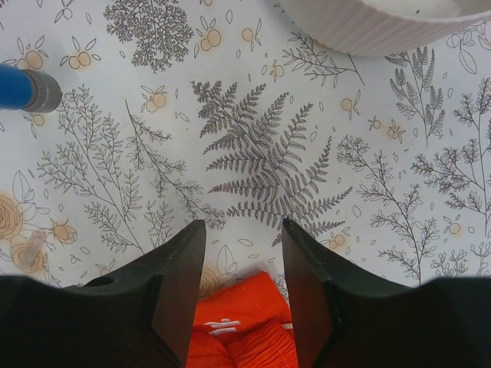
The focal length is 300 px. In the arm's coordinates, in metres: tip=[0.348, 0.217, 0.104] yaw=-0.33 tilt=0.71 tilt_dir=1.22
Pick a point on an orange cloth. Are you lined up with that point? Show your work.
Orange cloth: at (239, 333)
Going straight down, the gripper lands at: (243, 193)
Error right in the image ~ -0.003 m
Error up in the image ~ -0.117 m
Image right, in the arm's axes = (cos(yaw), sin(yaw)) = (cos(-0.33), sin(-0.33)) = (0.946, -0.324)
Image up, in the arm's axes = (-sin(yaw), cos(yaw)) = (0.324, 0.946)
Move = error right * image right + error up * image up = -0.003 * (0.946, -0.324) + (-0.117) * (0.324, 0.946) = (-0.041, -0.110) m
Goal = tip + move = (0.348, 0.217) + (-0.041, -0.110) = (0.307, 0.107) m
Distance to move = sqrt((-0.041)**2 + (-0.110)**2) = 0.117 m
Lined up (within 0.02 m)? 0.117 >= 0.02, so no
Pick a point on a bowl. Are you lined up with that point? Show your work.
Bowl: at (357, 27)
Going straight down, the gripper lands at: (243, 193)
Error right in the image ~ 0.057 m
Error up in the image ~ 0.097 m
Image right, in the arm's axes = (cos(yaw), sin(yaw)) = (cos(-0.33), sin(-0.33)) = (0.946, -0.324)
Image up, in the arm's axes = (-sin(yaw), cos(yaw)) = (0.324, 0.946)
Move = error right * image right + error up * image up = 0.057 * (0.946, -0.324) + 0.097 * (0.324, 0.946) = (0.085, 0.073) m
Goal = tip + move = (0.348, 0.217) + (0.085, 0.073) = (0.433, 0.290) m
Distance to move = sqrt(0.085**2 + 0.073**2) = 0.112 m
Lined up (within 0.02 m)? 0.112 >= 0.02, so no
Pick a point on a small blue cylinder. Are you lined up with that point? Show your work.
Small blue cylinder: at (16, 84)
Going straight down, the gripper lands at: (243, 193)
Error right in the image ~ -0.137 m
Error up in the image ~ 0.076 m
Image right, in the arm's axes = (cos(yaw), sin(yaw)) = (cos(-0.33), sin(-0.33)) = (0.946, -0.324)
Image up, in the arm's axes = (-sin(yaw), cos(yaw)) = (0.324, 0.946)
Move = error right * image right + error up * image up = -0.137 * (0.946, -0.324) + 0.076 * (0.324, 0.946) = (-0.105, 0.116) m
Goal = tip + move = (0.348, 0.217) + (-0.105, 0.116) = (0.243, 0.333) m
Distance to move = sqrt((-0.105)**2 + 0.116**2) = 0.156 m
Lined up (within 0.02 m)? 0.156 >= 0.02, so no
